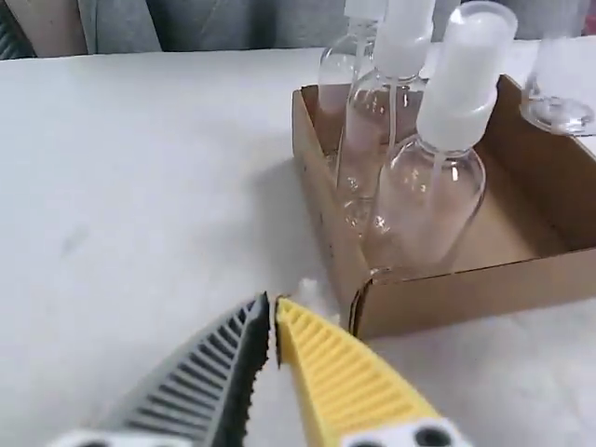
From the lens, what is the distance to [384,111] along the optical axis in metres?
0.20

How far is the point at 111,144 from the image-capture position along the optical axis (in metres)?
0.34

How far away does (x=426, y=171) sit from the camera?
0.16 metres

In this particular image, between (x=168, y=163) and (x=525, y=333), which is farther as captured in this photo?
(x=168, y=163)

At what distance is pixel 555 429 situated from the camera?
0.636 feet

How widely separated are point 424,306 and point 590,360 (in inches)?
3.76

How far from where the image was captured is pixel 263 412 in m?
0.20

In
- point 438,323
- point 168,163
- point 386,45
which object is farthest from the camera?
point 168,163

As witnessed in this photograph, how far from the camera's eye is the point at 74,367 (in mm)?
209

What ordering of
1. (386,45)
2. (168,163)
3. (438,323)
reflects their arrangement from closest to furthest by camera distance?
(386,45) < (438,323) < (168,163)

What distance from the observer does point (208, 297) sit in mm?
239

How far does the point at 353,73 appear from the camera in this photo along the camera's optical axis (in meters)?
0.23

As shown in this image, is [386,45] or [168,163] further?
[168,163]

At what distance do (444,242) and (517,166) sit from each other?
150 mm

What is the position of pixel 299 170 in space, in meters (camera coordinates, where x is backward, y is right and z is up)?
(-0.303, 0.000, 0.039)

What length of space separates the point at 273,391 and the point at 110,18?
0.42 metres

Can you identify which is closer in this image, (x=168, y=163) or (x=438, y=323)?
(x=438, y=323)

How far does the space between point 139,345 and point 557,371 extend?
0.703ft

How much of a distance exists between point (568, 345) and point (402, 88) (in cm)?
16.2

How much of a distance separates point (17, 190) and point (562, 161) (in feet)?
1.19

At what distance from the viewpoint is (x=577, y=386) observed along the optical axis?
0.685ft

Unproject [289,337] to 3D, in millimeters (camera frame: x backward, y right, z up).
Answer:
(-115, -3, -31)

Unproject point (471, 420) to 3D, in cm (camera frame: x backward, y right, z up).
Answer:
(-19.6, 8.0, -9.1)
